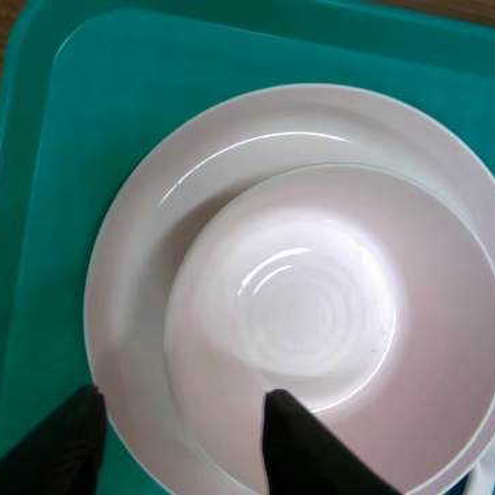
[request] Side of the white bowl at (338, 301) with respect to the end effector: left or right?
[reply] right
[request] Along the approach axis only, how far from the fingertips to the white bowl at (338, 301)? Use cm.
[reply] 9.0 cm
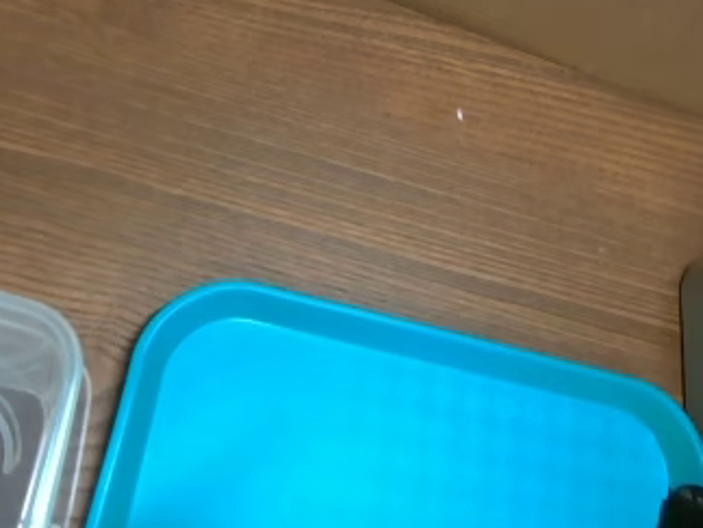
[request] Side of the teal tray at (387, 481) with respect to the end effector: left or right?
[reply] right
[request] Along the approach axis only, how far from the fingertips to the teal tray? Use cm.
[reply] 18.2 cm
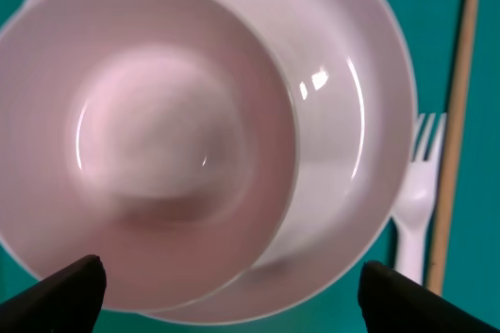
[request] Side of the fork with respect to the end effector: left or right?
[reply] right
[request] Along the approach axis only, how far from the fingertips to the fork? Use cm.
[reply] 5.5 cm
